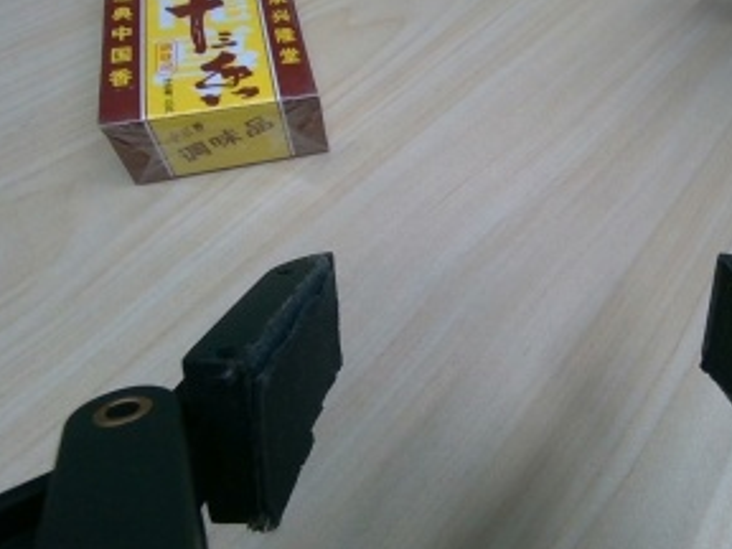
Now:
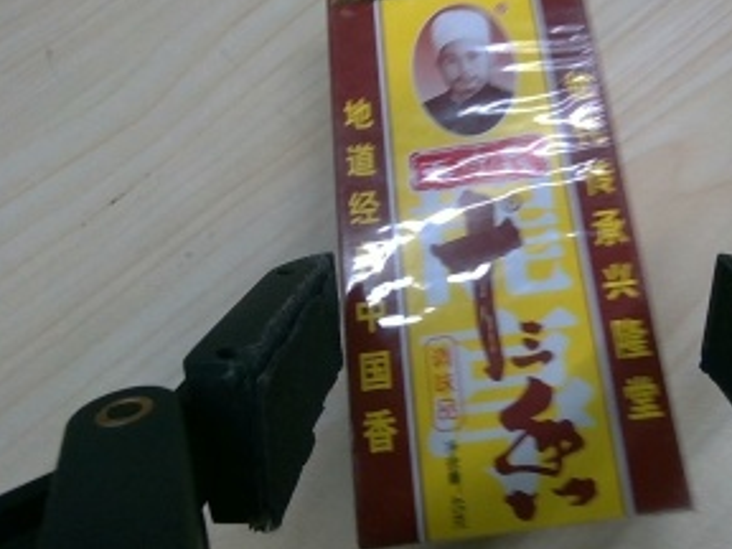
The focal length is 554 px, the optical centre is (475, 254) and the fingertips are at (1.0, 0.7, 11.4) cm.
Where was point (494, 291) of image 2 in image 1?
[203, 20]
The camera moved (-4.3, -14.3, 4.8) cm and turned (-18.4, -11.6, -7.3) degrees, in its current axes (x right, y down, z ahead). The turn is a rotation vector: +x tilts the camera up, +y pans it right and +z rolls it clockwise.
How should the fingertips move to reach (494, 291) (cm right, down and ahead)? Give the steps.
Same point in image 1: (203, 20)
Lens distortion: small
Without the rotation = (203, 20) rotated by (18.4, 11.6, 7.3) degrees = (336, -234)
Disparity in y = -234 − 291 = -525 px
Pixels from centre = -234 − 254 = -488 px
Depth = (focal length × move down − pixels from centre × move ahead) ÷ disparity = (554 × (-14.3) − (-488) × 4.8) ÷ (-525) = (-7922.2 − (-2342.4)) ÷ (-525) = -5579.8 ÷ (-525) = 10.6 cm
Right of the camera = (x − centre x) × depth ÷ focal length = (494 − 475) × 10.6 ÷ 554 = 0.4 cm
Down from the camera = (y − centre y) × depth ÷ focal length = (291 − 254) × 10.6 ÷ 554 = 0.7 cm
From the fingertips = (right, down, depth) − fingertips = (0.4, 0.7, 10.6) − (1.0, 0.7, 11.4) = (-0.6, 0.0, -0.8) cm
Would closing now pinch that exact spot? yes
